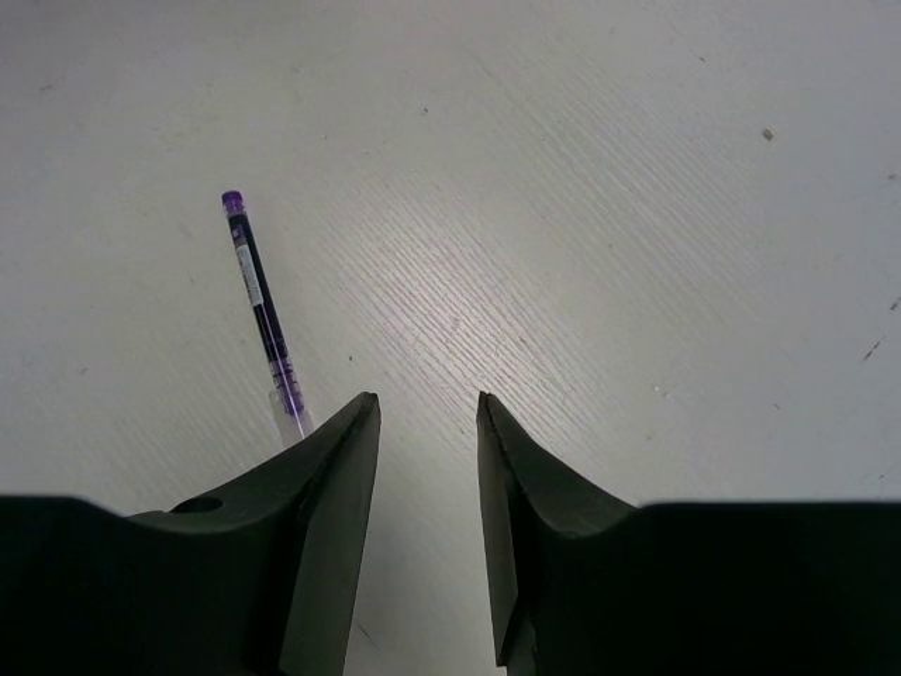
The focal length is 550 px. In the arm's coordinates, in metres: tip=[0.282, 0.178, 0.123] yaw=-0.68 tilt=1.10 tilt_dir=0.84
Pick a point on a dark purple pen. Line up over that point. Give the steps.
Dark purple pen: at (232, 203)
Spot straight below the gripper: (417, 431)
Error right in the image ≈ -0.090 m
Error up in the image ≈ 0.106 m
Image right, in the arm's axes = (cos(yaw), sin(yaw)) = (cos(-0.68), sin(-0.68)) = (0.778, -0.629)
Image up, in the arm's axes = (-sin(yaw), cos(yaw)) = (0.629, 0.778)
Move = error right · image right + error up · image up = -0.090 · (0.778, -0.629) + 0.106 · (0.629, 0.778) = (-0.003, 0.139) m
Target = tip + move = (0.282, 0.178) + (-0.003, 0.139) = (0.279, 0.317) m
Distance to move = √((-0.003)² + 0.139²) = 0.139 m
Lined up before moving (within 0.02 m)? 0.139 ≥ 0.02, so no
